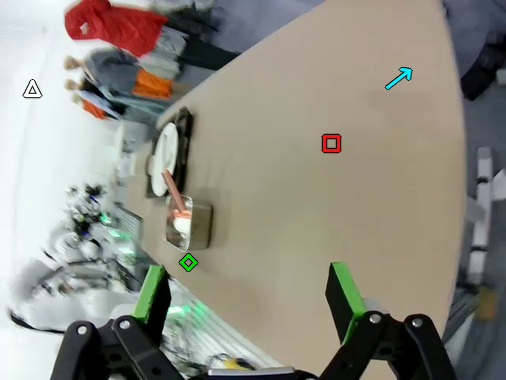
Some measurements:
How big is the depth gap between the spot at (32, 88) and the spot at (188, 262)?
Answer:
2.56 meters
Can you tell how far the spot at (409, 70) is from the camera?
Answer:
0.28 meters
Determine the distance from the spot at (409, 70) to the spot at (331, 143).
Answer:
0.14 meters
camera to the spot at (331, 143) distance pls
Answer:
0.38 meters
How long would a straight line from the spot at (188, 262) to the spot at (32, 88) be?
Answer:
4.57 meters
